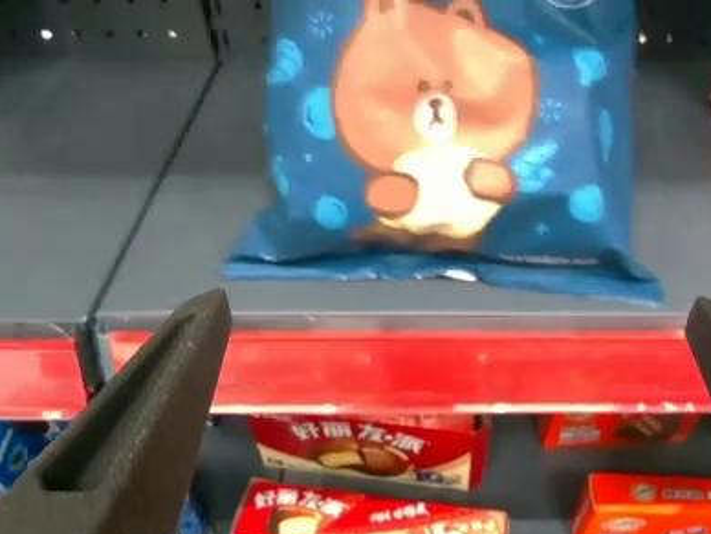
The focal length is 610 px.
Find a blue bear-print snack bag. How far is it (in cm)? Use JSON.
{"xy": [449, 101], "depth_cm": 21.4}
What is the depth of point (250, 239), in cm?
27.1
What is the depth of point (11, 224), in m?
0.305
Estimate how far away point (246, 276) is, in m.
0.266
